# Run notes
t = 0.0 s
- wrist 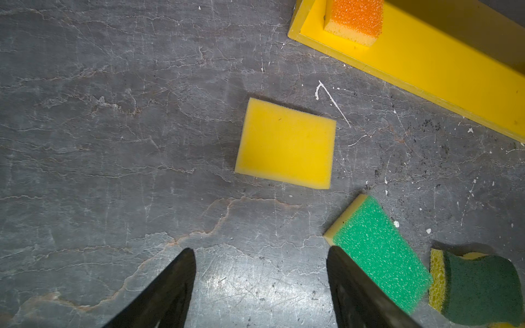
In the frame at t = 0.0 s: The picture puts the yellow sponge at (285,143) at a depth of 185 millimetres.
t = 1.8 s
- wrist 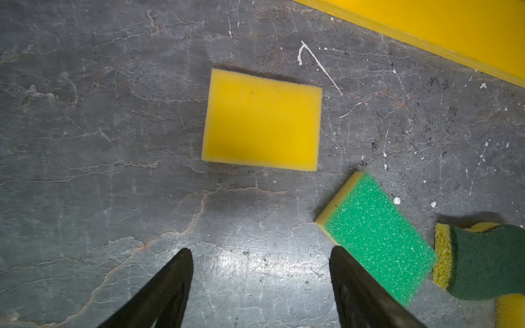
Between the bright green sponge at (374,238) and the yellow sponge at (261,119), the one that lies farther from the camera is the bright green sponge.
